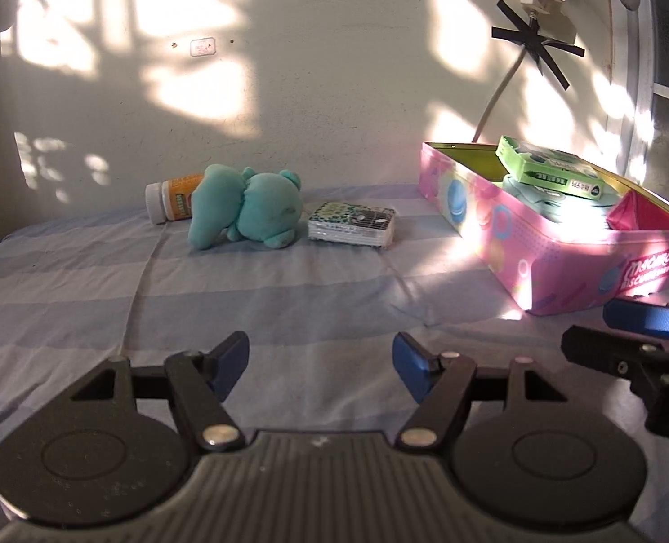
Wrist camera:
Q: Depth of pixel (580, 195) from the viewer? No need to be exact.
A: 31 cm
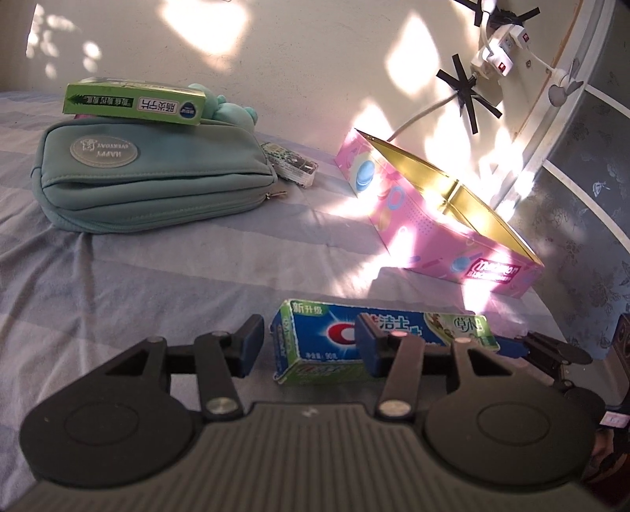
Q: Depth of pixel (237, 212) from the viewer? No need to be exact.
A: 26 cm
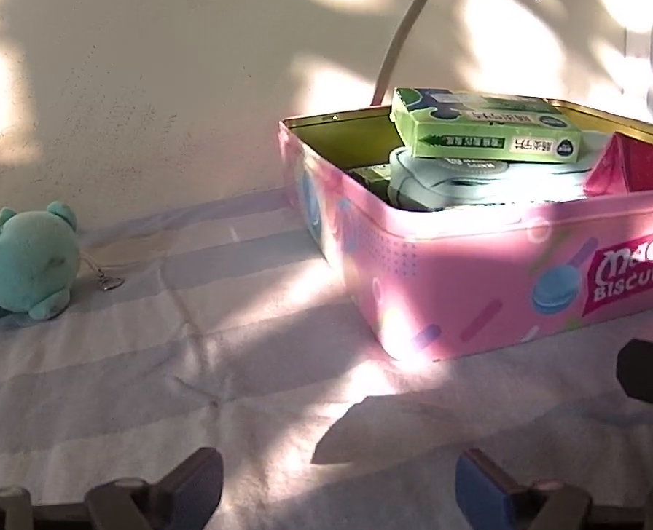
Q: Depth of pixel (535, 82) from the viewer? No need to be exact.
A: 59 cm
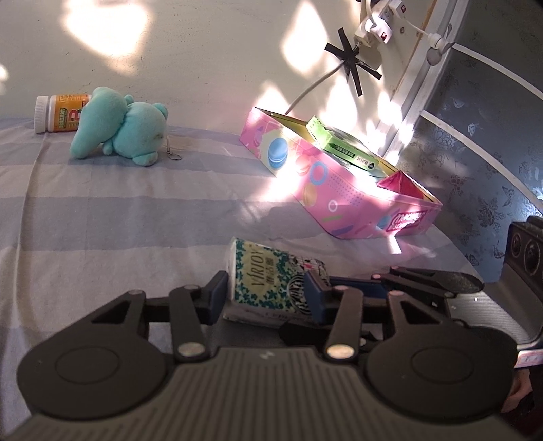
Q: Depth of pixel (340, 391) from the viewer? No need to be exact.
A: 4 cm
